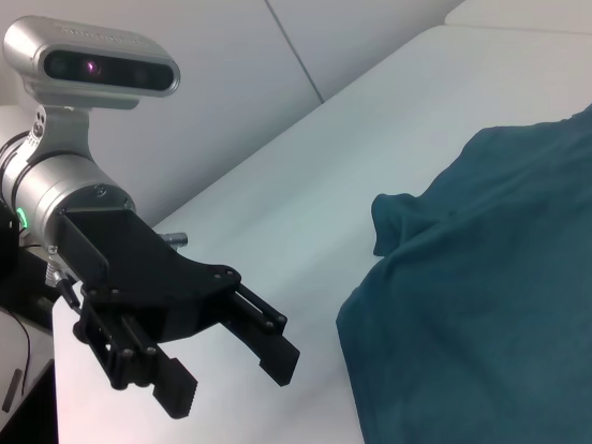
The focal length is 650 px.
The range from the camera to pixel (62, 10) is 75.5 cm.
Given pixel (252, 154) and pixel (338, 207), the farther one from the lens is pixel (252, 154).
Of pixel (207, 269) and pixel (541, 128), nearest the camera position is pixel (207, 269).
